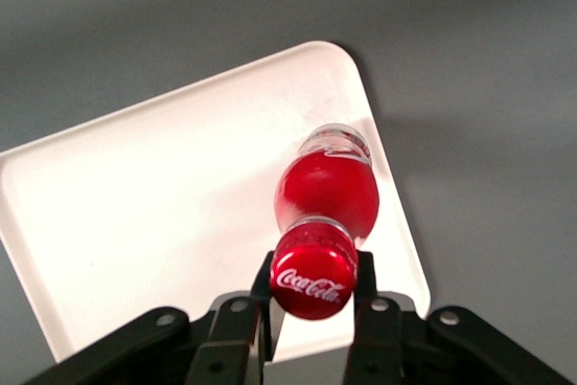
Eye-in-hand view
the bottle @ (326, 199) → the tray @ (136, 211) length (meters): 0.276
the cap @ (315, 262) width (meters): 0.026
